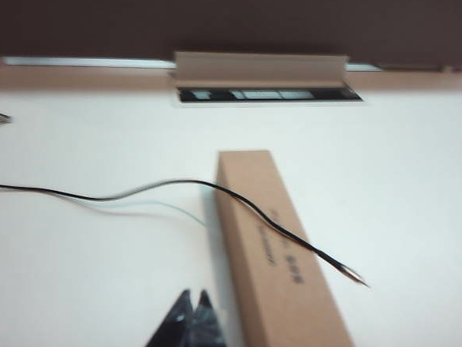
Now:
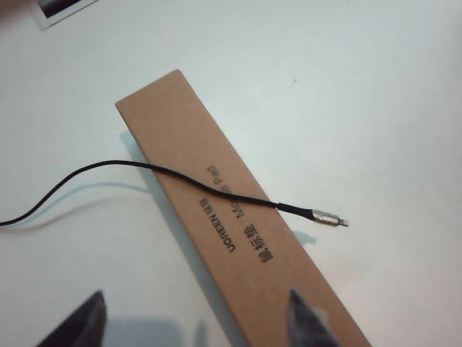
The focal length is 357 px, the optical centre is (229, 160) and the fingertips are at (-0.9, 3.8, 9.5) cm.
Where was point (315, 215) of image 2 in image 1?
[343, 267]
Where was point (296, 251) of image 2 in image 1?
[324, 286]
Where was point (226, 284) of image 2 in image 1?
[260, 284]
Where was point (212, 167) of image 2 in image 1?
[275, 210]
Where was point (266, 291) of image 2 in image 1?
[291, 302]
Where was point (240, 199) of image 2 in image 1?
[289, 237]
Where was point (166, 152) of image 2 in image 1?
[244, 189]
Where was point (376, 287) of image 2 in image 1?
out of view
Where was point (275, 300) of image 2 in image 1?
[296, 310]
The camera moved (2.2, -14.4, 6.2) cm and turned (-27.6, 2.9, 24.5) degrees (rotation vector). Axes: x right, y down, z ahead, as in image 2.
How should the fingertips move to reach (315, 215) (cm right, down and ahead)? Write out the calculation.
Match in image 1: (343, 267)
Lens distortion: small
With the camera's turn undone = (343, 267) rotated by (27.6, -2.9, -24.5) degrees = (321, 43)
Parallax in y = 43 - 215 = -172 px
Pixels from centre = 43 - 160 = -117 px
Depth = (focal length * move down - pixels from centre * move ahead) / parallax = (357 * (-14.4) - (-117) * 6.2) / (-172) = (-5140.8 - (-725.4)) / (-172) = -4415.4 / (-172) = 25.7 cm
Right of the camera = (x - centre x) * depth / focal length = (315 - 229) * 25.7 / 357 = 6.2 cm
Down from the camera = (y - centre y) * depth / focal length = (215 - 160) * 25.7 / 357 = 4.0 cm
Offset = (right, down, depth) - fingertips = (6.2, 4.0, 25.7) - (-0.9, 3.8, 9.5) = (7.1, 0.2, 16.2) cm
Between the fingers? no
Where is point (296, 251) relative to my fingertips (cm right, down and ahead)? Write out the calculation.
Match in image 1: (324, 286)
Lens distortion: small
With the camera's turn undone = (324, 286) rotated by (27.6, -2.9, -24.5) degrees = (309, 68)
Parallax in y = 68 - 251 = -183 px
Pixels from centre = 68 - 160 = -92 px
Depth = (focal length * move down - pixels from centre * move ahead) / parallax = (357 * (-14.4) - (-92) * 6.2) / (-183) = (-5140.8 - (-570.4)) / (-183) = -4570.4 / (-183) = 25.0 cm
Right of the camera = (x - centre x) * depth / focal length = (296 - 229) * 25.0 / 357 = 4.7 cm
Down from the camera = (y - centre y) * depth / focal length = (251 - 160) * 25.0 / 357 = 6.4 cm
Offset = (right, down, depth) - fingertips = (4.7, 6.4, 25.0) - (-0.9, 3.8, 9.5) = (5.6, 2.6, 15.5) cm
Between the fingers? no
